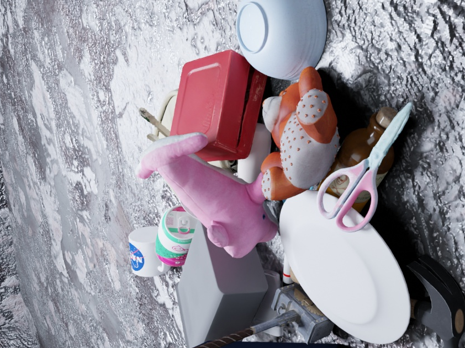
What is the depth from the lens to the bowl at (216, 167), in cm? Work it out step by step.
Edges: (213, 165), (188, 214)
Actual size parallel to the image plane ≈ 9.6 cm
Apparent size = √((213 − 188)² + (214 − 165)²) = 55 px
Focal length ≈ 510 px
Depth = focal length × actual size / apparent size = 510 × 9.6 / 55 = 89.0 cm
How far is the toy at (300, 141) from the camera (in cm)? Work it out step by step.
Edges: (304, 68), (300, 193)
Actual size parallel to the image plane ≈ 16.5 cm
Apparent size = √((304 − 300)² + (193 − 68)²) = 125 px
Depth = focal length × actual size / apparent size = 510 × 16.5 / 125 = 67.3 cm
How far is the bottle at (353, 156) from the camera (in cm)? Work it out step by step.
Edges: (392, 107), (337, 197)
Actual size parallel to the image plane ≈ 13.3 cm
Apparent size = √((392 − 337)² + (197 − 107)²) = 105 px
Depth = focal length × actual size / apparent size = 510 × 13.3 / 105 = 64.6 cm
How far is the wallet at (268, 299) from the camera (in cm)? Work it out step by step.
Edges: (266, 269), (267, 334)
Actual size parallel to the image plane ≈ 11.8 cm
Apparent size = √((267 − 266)² + (334 − 269)²) = 65 px
Depth = focal length × actual size / apparent size = 510 × 11.8 / 65 = 92.6 cm
